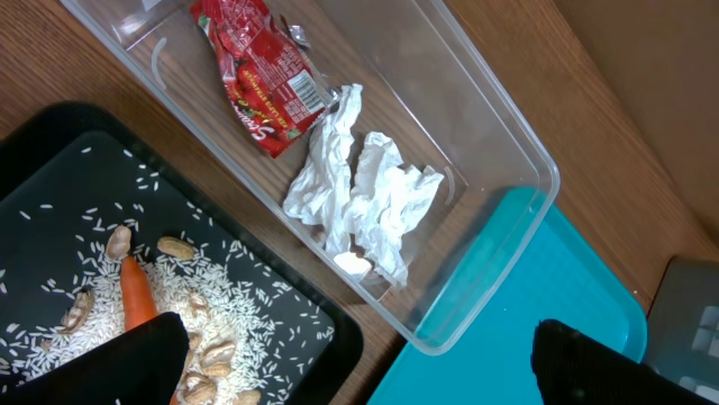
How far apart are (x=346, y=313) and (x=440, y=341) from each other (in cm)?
10.0

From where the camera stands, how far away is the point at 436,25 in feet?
0.865

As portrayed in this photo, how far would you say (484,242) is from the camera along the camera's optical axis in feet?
1.239

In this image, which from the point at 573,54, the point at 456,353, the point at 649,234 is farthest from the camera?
the point at 649,234

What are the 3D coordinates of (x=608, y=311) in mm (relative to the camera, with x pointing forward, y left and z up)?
(460, -315, -136)

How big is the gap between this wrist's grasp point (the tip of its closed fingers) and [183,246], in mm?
219

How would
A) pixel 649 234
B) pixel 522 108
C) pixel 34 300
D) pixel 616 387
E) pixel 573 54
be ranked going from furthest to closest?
pixel 649 234, pixel 573 54, pixel 522 108, pixel 34 300, pixel 616 387

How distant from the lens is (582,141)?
0.455m

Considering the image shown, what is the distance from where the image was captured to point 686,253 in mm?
535

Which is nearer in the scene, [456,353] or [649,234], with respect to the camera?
[456,353]

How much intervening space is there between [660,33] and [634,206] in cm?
21.6

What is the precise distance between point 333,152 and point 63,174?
19.0 centimetres

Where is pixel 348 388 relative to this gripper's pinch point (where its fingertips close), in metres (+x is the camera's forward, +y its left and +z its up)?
(0.231, 0.010, -0.132)

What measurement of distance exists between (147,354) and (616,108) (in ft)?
1.909

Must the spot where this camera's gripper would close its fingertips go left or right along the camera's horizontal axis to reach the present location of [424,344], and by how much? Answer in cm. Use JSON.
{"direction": "right", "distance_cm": 4.4}

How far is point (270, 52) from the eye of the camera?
0.916ft

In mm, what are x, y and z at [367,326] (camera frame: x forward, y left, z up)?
(335, -6, -113)

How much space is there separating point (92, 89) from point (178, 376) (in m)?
0.251

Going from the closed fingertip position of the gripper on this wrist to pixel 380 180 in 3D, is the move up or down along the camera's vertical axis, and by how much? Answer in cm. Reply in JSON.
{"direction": "up", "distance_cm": 5.4}

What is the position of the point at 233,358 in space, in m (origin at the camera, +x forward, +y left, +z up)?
(0.285, 0.100, -0.121)

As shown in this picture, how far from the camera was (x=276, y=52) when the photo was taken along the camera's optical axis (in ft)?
0.920

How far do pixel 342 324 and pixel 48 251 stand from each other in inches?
8.72

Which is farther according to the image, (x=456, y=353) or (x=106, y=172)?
(x=456, y=353)

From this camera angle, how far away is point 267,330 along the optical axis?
29.7 centimetres

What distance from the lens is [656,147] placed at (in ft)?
1.652

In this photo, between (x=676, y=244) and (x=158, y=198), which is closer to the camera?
(x=158, y=198)

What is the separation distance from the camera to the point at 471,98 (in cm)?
29.6
